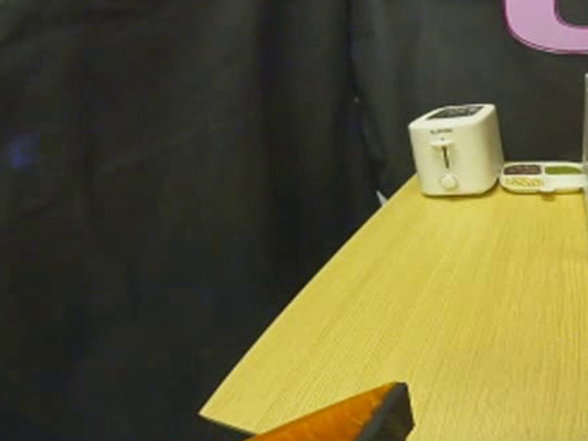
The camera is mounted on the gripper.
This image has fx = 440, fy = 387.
How do point (451,420) and point (333,12) compare, which is closer to the camera? -> point (451,420)
Which is the far one, point (524,62) or point (338,436)? -> point (524,62)
Find the real distance, not the image one, between point (338,436) and point (298,320). [cm] -> 35.5
Point (337,183) is it farther from camera than point (298,320)? Answer yes or no. -> yes
Let me know the depth of point (439,108). [cm] -> 81.6
So how far is point (439,108) from point (333,12) in cm? -> 31.9
